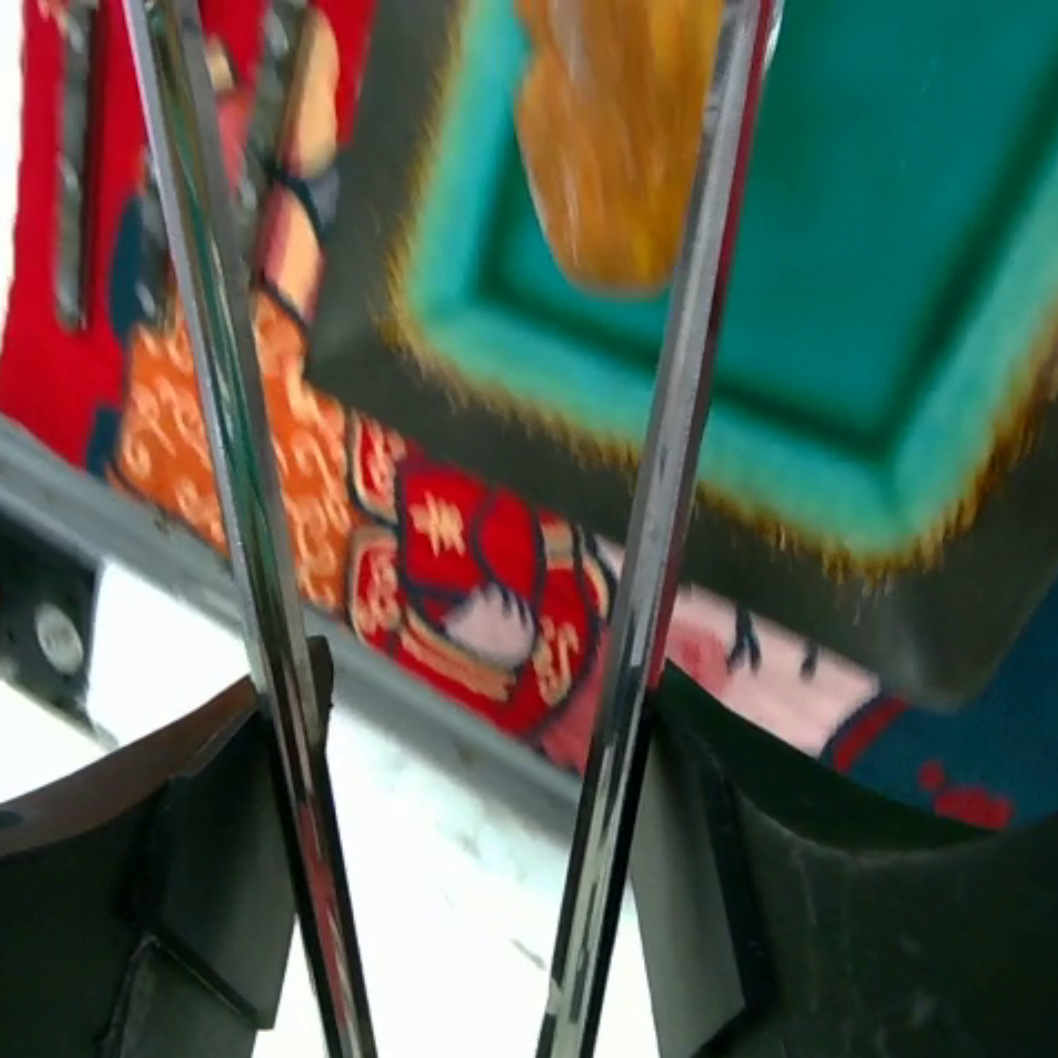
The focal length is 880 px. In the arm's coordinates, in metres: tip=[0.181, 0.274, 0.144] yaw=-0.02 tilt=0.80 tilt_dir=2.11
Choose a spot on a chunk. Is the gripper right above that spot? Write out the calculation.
Chunk: pixel (619, 134)
Going straight down, the gripper lands at: (675, 529)
Error right in the image ≈ -0.006 m
Error up in the image ≈ 0.098 m
Image right, in the arm's axes = (cos(yaw), sin(yaw)) = (cos(-0.02), sin(-0.02)) = (1.000, -0.020)
Image up, in the arm's axes = (-sin(yaw), cos(yaw)) = (0.020, 1.000)
Move = error right · image right + error up · image up = -0.006 · (1.000, -0.020) + 0.098 · (0.020, 1.000) = (-0.004, 0.098) m
Goal = tip + move = (0.181, 0.274) + (-0.004, 0.098) = (0.177, 0.372) m
Distance to move = √((-0.004)² + 0.098²) = 0.098 m
Lined up (within 0.02 m)? 0.098 ≥ 0.02, so no
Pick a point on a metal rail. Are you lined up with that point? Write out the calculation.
Metal rail: pixel (10, 476)
Going straight down, the gripper lands at: (675, 529)
Error right in the image ≈ -0.314 m
Error up in the image ≈ -0.005 m (as if seen from straight overhead; perspective puts the point's pixel above the landing spot)
Image right, in the arm's axes = (cos(yaw), sin(yaw)) = (cos(-0.02), sin(-0.02)) = (1.000, -0.020)
Image up, in the arm's axes = (-sin(yaw), cos(yaw)) = (0.020, 1.000)
Move = error right · image right + error up · image up = -0.314 · (1.000, -0.020) + (-0.005) · (0.020, 1.000) = (-0.314, 0.001) m
Goal = tip + move = (0.181, 0.274) + (-0.314, 0.001) = (-0.133, 0.275) m
Distance to move = √((-0.314)² + 0.001²) = 0.314 m
Lined up (within 0.02 m)? 0.314 ≥ 0.02, so no
